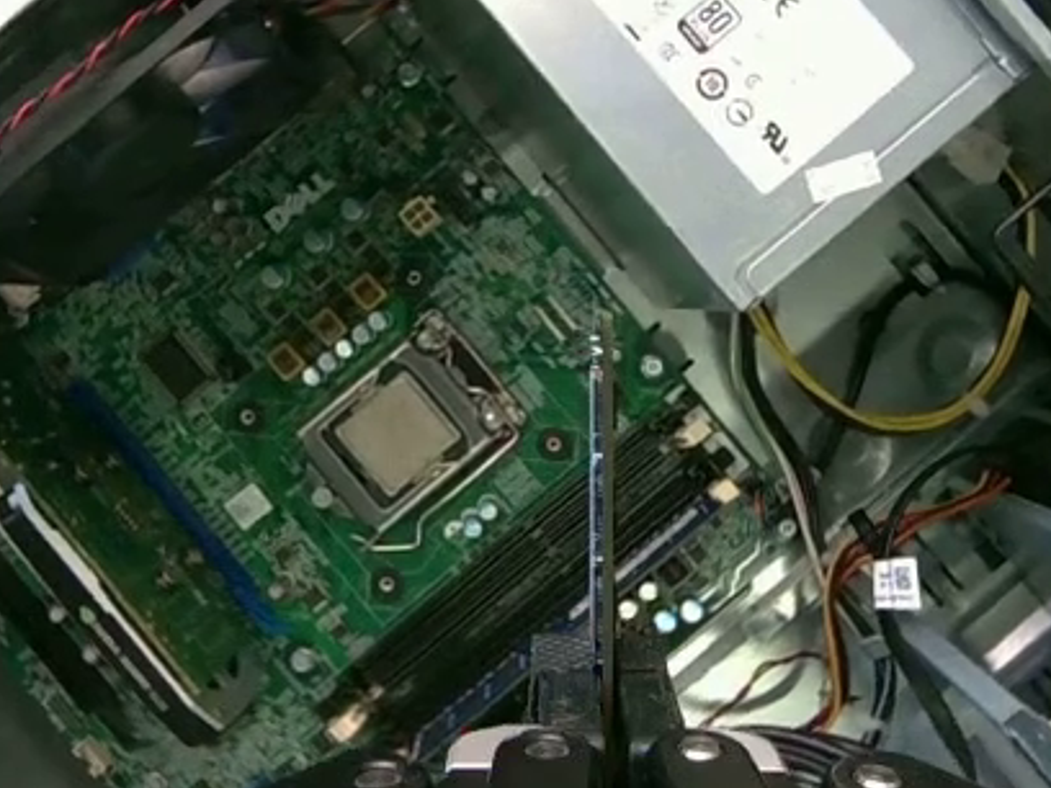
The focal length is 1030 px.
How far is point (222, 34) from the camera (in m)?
0.239
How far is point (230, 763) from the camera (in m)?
0.347
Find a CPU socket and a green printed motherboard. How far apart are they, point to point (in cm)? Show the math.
CPU socket: at (431, 415), depth: about 34.8 cm
Green printed motherboard: at (289, 446), depth: about 35.2 cm
Gap in the image plane: about 5.0 cm
Depth gap = 35.2 - 34.8 = 0.4 cm
Straight-line distance = sqrt(gap in the image plane^2 + depth gap^2) = sqrt(5.0^2 + 0.4^2) = 5.0 cm
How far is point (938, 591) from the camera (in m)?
0.358
